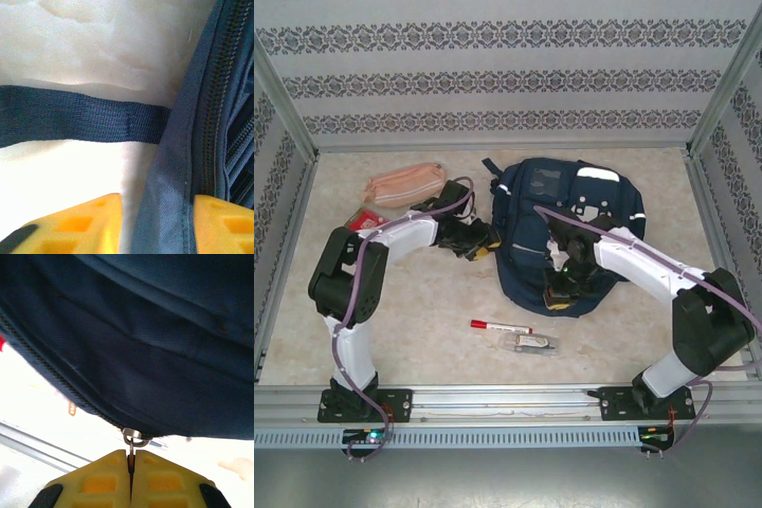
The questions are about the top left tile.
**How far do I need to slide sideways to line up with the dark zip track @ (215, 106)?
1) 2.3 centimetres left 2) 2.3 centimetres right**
2)

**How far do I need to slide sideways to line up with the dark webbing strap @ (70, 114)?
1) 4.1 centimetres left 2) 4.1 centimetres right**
1)

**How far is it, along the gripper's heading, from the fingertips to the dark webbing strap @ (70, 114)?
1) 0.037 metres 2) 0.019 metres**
2)

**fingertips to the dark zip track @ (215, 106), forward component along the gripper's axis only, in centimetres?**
1.1 centimetres

